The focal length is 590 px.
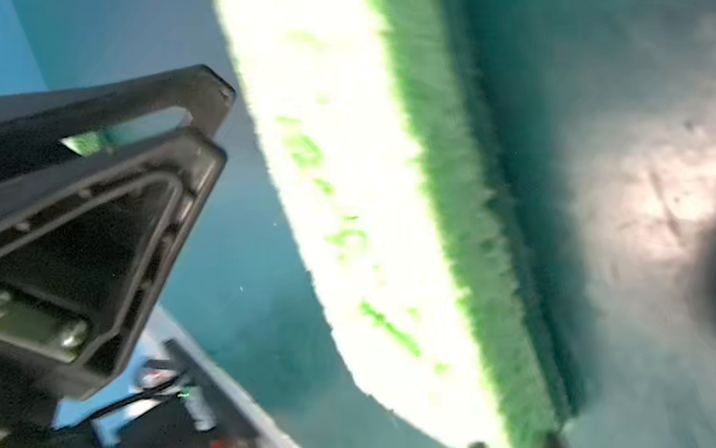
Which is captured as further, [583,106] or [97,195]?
[97,195]

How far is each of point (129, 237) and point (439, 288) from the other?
0.103 m

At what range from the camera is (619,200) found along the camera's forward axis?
10.2cm

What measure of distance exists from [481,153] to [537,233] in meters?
0.021

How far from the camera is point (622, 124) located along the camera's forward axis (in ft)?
0.309

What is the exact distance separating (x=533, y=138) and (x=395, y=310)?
0.168 ft

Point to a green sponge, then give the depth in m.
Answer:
(385, 177), 0.122 m

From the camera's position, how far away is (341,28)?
0.114 metres

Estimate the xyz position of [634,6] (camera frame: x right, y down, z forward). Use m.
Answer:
(0.043, -0.032, 0.083)

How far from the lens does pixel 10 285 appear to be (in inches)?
7.19

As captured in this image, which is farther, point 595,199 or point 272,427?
point 272,427

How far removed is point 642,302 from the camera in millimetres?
107

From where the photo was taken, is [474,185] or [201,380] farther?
[201,380]

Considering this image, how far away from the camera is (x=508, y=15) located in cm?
10.6

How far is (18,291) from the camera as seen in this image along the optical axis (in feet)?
0.603

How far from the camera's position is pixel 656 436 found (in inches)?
4.72

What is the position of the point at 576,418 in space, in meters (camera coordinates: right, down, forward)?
(0.053, 0.043, 0.141)

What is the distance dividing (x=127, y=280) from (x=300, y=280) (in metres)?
0.084
